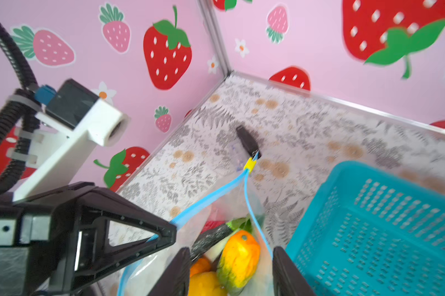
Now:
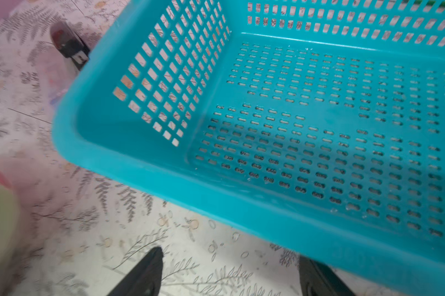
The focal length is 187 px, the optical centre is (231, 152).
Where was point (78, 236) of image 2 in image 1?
hidden
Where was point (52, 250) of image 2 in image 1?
hidden
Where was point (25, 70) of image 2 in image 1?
[216, 147]
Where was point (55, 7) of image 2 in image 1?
[227, 108]
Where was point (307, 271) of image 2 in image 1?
on the gripper
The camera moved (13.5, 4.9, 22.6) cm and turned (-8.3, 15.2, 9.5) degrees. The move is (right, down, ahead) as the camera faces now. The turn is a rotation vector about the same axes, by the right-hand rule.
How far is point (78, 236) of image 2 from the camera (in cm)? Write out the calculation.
In image 1: hidden, so can't triangulate
Depth by eye ≈ 19.1 cm
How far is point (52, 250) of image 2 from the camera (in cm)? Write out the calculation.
In image 1: hidden, so can't triangulate
Depth by eye ≈ 18.9 cm
